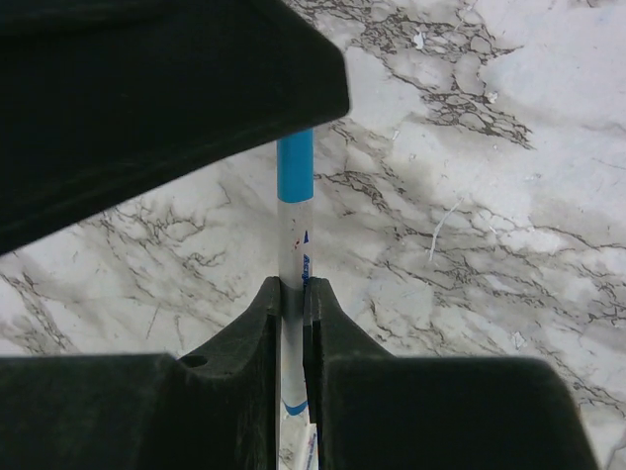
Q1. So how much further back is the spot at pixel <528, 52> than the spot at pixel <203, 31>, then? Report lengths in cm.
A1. 15.8 centimetres

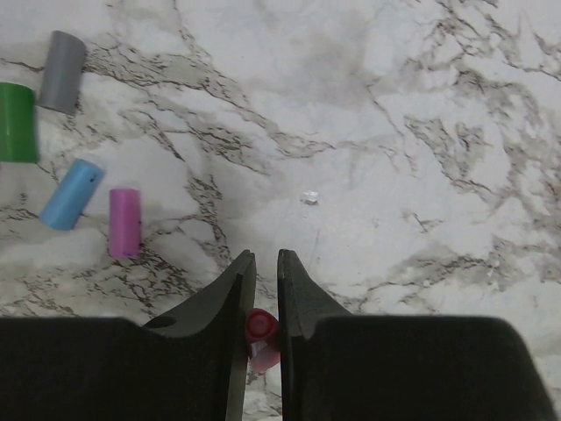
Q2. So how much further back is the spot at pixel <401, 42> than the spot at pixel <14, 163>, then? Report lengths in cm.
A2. 5.6 centimetres

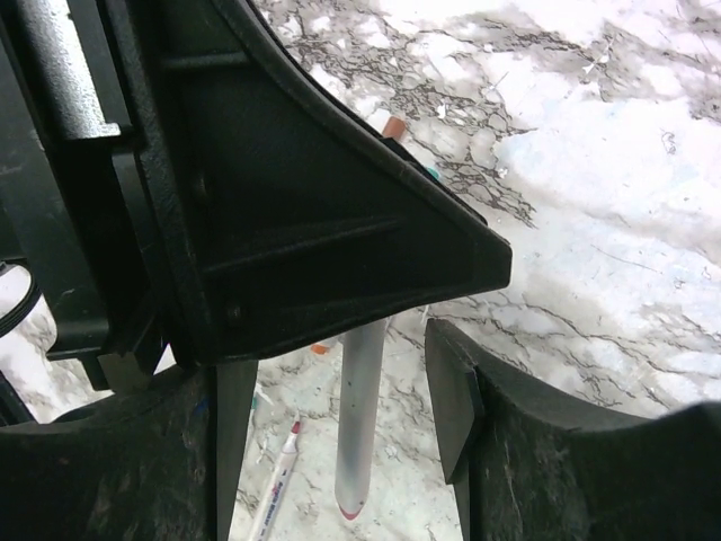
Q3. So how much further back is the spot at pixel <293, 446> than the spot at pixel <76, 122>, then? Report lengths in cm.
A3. 21.9 centimetres

